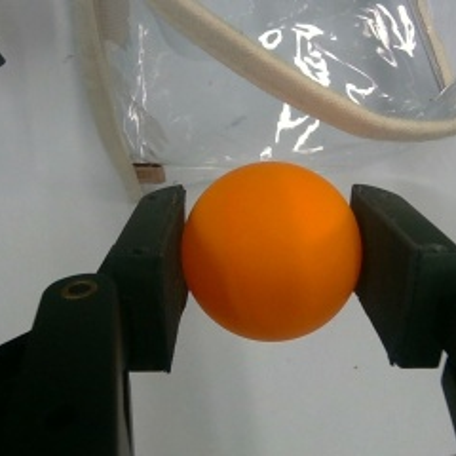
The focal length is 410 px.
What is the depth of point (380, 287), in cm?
8.7
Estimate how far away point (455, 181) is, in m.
0.29
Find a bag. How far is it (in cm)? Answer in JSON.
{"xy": [392, 92], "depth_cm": 30.2}
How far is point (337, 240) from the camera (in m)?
0.09
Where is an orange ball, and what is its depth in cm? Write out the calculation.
Pixel: (270, 246)
Opposite edges: (271, 162), (271, 341)
Apparent size = 341 - 162 = 179 px
True size: about 4.0 cm
Depth = focal length * true size / apparent size = 410 * 4.0 / 179 = 9.2 cm
